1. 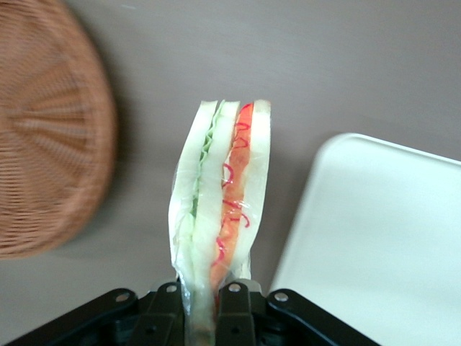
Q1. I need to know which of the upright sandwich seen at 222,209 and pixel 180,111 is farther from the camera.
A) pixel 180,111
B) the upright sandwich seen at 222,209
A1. A)

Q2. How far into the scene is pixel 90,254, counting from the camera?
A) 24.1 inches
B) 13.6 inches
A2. B)

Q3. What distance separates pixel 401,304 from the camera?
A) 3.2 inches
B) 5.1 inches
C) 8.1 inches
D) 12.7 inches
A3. D)

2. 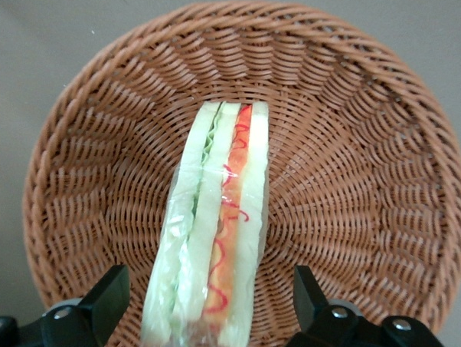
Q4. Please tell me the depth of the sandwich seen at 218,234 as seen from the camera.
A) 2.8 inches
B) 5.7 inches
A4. B)

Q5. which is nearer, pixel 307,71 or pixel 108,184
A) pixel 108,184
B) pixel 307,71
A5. B)

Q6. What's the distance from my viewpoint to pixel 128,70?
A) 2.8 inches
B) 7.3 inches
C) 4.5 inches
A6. B)

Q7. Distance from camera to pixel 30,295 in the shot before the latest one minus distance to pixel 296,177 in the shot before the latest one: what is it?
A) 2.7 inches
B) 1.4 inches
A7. A)

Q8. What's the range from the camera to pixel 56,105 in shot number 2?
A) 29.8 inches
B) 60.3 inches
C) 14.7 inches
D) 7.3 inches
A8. D)

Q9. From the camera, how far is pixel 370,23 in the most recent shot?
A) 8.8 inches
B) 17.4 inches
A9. A)

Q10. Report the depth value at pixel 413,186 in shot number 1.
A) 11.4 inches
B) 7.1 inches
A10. A)

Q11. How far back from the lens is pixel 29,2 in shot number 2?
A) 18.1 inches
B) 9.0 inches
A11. B)

